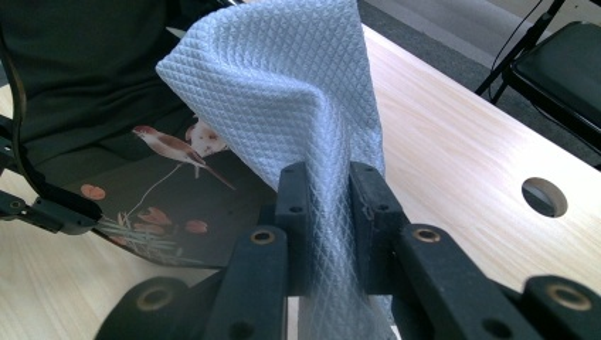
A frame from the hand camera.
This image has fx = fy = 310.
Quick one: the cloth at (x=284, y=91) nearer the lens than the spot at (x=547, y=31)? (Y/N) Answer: Y.
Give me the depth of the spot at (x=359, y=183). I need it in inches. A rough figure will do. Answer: 3 in.
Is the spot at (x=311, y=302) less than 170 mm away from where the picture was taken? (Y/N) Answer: Y.
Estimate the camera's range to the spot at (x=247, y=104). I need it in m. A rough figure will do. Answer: 0.11 m.
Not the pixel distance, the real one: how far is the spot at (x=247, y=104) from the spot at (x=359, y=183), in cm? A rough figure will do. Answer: 5 cm.
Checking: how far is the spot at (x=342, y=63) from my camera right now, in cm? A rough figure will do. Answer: 11 cm.
